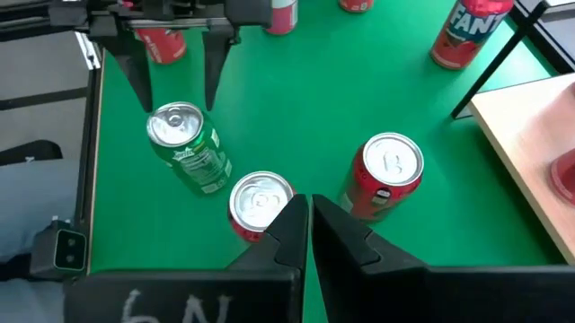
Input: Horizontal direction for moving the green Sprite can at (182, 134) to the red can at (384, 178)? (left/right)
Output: right
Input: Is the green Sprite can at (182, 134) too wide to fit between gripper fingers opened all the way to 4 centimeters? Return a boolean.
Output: true
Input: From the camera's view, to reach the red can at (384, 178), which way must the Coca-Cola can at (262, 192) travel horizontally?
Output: right
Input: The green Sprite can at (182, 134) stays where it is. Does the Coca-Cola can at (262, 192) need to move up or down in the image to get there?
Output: up
